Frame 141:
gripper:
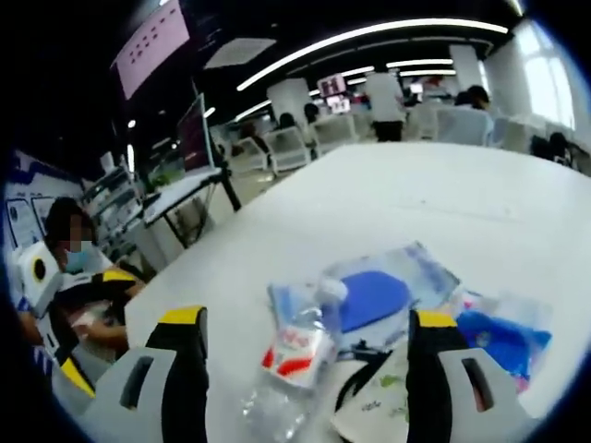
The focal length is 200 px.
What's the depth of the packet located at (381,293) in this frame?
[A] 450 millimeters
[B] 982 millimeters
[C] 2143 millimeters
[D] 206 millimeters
[D] 206 millimeters
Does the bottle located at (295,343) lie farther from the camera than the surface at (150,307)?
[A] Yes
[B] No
[B] No
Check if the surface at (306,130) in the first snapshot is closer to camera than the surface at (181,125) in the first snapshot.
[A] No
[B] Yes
[A] No
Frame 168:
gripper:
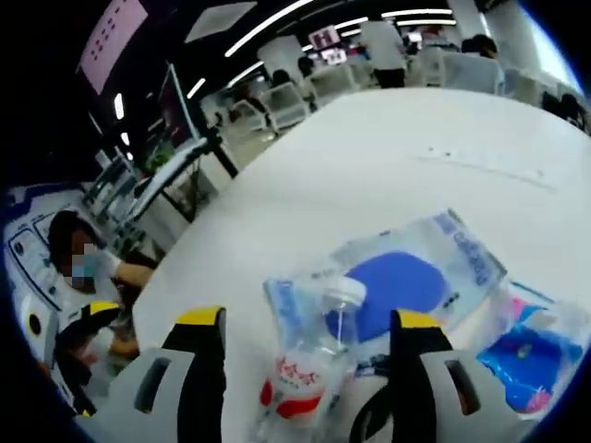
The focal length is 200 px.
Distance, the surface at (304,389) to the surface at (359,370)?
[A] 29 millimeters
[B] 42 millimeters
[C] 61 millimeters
[C] 61 millimeters
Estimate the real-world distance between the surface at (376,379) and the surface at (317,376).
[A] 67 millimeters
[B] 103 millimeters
[A] 67 millimeters
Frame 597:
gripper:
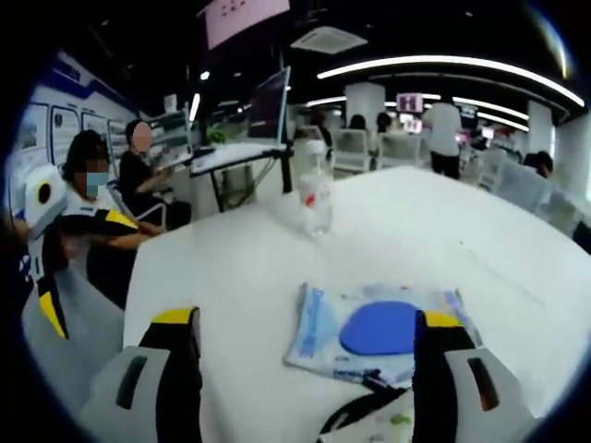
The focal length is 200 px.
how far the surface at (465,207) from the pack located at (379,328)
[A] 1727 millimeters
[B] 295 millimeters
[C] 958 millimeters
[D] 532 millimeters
[D] 532 millimeters
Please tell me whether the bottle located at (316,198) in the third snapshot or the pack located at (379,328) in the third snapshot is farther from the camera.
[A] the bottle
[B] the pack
[A] the bottle
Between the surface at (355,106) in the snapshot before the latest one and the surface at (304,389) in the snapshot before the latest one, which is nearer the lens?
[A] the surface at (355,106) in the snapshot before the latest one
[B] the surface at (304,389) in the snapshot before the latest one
[B] the surface at (304,389) in the snapshot before the latest one
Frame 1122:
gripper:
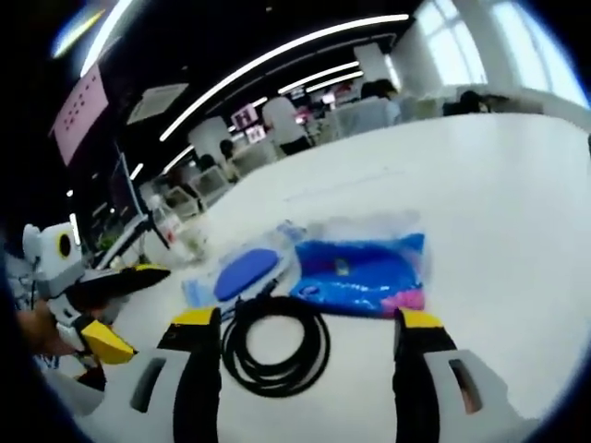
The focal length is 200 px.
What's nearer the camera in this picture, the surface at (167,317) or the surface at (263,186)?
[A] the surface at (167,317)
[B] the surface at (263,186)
[A] the surface at (167,317)
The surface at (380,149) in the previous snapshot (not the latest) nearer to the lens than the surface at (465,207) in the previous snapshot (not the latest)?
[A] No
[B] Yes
[A] No
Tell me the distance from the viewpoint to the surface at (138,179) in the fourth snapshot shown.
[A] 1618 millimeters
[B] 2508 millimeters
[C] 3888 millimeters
[C] 3888 millimeters
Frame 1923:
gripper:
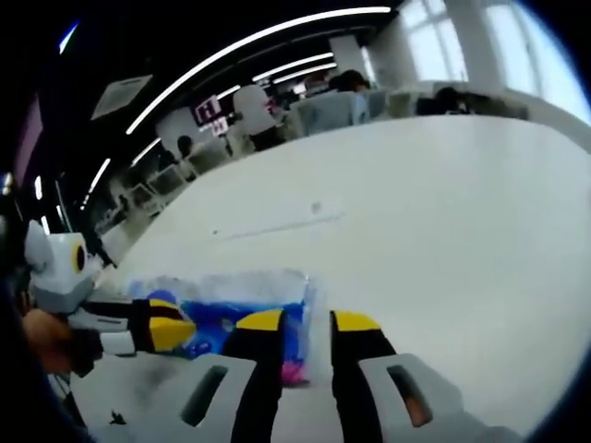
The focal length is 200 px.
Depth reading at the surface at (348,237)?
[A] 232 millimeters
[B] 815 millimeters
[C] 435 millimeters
[A] 232 millimeters
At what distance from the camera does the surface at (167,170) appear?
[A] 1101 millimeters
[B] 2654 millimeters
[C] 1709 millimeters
[C] 1709 millimeters
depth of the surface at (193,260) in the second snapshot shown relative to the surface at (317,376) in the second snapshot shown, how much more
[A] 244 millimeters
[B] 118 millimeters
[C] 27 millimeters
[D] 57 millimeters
[A] 244 millimeters
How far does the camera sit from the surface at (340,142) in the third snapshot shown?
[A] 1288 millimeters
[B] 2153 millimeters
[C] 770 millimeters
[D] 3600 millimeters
[B] 2153 millimeters
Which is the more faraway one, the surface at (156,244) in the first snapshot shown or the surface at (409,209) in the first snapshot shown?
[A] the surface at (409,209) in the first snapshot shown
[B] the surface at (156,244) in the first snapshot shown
[B] the surface at (156,244) in the first snapshot shown
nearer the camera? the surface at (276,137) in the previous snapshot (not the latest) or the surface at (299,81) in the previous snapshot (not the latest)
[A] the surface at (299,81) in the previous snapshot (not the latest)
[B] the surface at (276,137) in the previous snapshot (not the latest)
[B] the surface at (276,137) in the previous snapshot (not the latest)
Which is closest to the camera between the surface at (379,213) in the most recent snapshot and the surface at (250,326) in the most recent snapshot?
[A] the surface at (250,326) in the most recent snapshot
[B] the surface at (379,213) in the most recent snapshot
[A] the surface at (250,326) in the most recent snapshot
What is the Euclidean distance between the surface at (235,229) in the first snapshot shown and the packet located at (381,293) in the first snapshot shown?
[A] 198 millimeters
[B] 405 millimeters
[B] 405 millimeters
